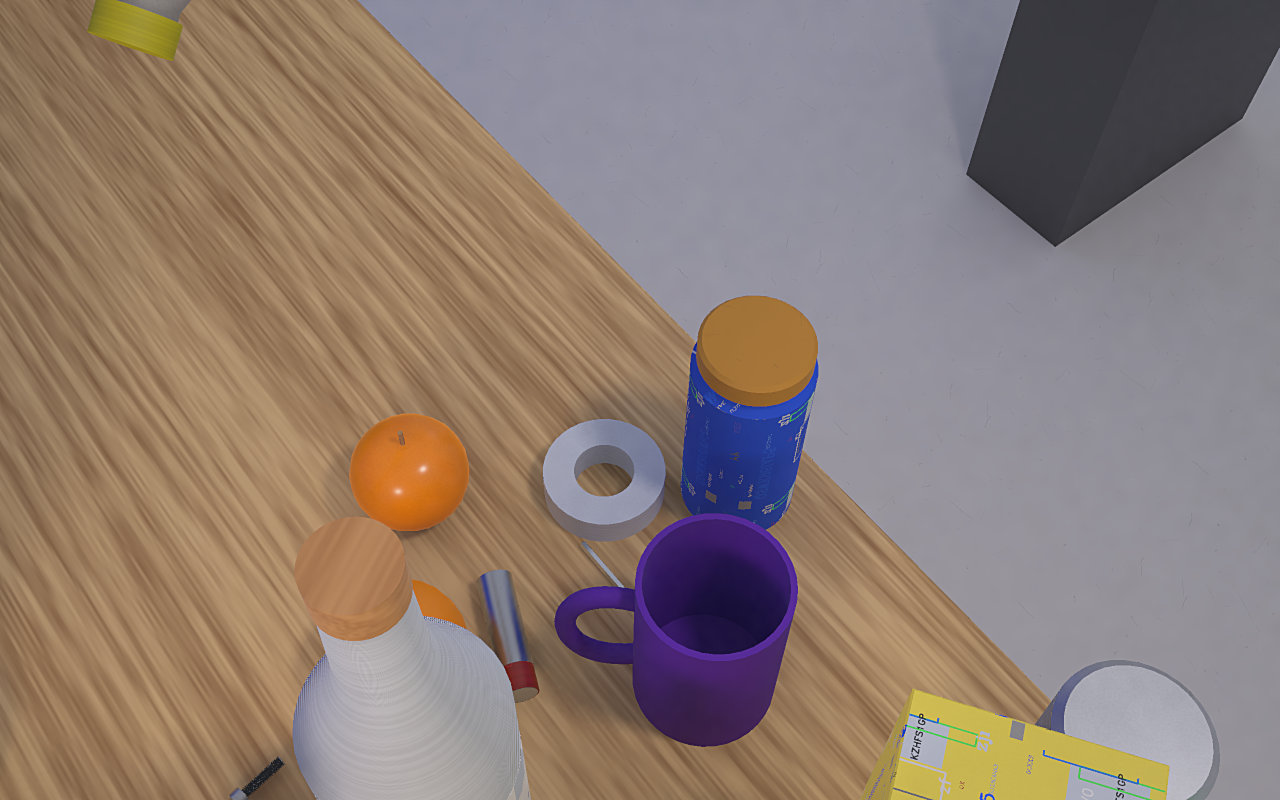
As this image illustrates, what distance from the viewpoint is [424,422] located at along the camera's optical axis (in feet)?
2.271

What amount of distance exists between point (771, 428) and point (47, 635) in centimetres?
37.7

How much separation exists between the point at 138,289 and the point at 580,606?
1.221 feet

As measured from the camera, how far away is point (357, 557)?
1.219ft

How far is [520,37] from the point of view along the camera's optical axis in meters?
1.979

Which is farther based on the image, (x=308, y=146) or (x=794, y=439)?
(x=308, y=146)

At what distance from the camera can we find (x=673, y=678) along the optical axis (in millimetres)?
595

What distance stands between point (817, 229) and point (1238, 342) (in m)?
0.543

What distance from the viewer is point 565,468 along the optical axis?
71.7 cm

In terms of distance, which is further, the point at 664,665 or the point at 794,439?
the point at 794,439

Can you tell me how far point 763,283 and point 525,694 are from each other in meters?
1.132

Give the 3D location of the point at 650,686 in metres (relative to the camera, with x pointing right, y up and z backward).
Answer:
(0.005, -0.132, -0.624)

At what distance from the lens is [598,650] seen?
646 mm

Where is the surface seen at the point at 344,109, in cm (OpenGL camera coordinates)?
(-19.4, 19.0, -88.9)

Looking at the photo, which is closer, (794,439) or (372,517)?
(794,439)

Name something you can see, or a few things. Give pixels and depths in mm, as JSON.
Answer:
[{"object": "mug", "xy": [702, 609], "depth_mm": 682}, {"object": "battery", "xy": [508, 632], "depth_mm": 665}]

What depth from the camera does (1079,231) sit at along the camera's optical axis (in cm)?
178.7

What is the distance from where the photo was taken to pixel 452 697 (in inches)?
16.99
